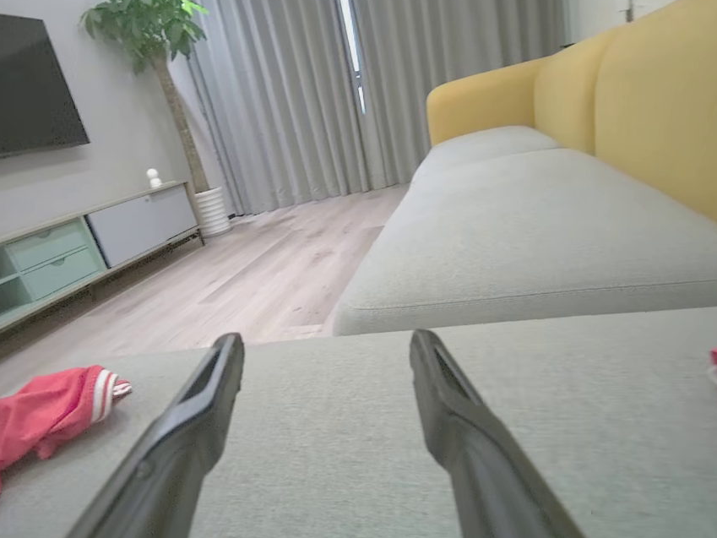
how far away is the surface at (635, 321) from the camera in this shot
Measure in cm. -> approximately 36.8 centimetres
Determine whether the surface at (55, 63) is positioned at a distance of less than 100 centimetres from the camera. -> no
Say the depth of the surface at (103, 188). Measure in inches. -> approximately 105.6 inches
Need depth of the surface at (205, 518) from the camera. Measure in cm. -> approximately 23.5 centimetres
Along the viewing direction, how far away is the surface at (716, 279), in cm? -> approximately 50.6 centimetres
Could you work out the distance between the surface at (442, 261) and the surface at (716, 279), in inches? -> approximately 12.6 inches
